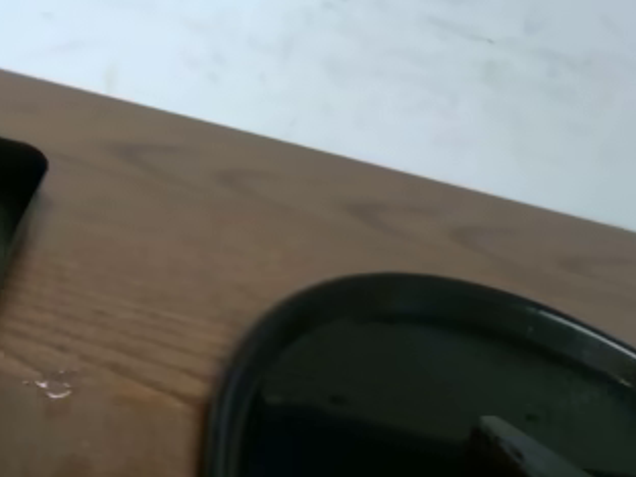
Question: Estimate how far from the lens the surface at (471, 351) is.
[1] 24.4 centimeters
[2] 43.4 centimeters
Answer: 2

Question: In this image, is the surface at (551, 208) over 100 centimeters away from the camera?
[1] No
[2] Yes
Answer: 1

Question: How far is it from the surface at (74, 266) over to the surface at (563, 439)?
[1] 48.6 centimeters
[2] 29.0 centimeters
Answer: 2

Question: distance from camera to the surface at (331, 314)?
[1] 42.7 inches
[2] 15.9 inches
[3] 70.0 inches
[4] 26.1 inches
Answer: 2

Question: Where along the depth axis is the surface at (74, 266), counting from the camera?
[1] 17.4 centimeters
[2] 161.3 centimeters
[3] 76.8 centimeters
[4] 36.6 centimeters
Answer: 4

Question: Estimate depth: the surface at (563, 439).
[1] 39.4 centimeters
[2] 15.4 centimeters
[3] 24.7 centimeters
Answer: 1

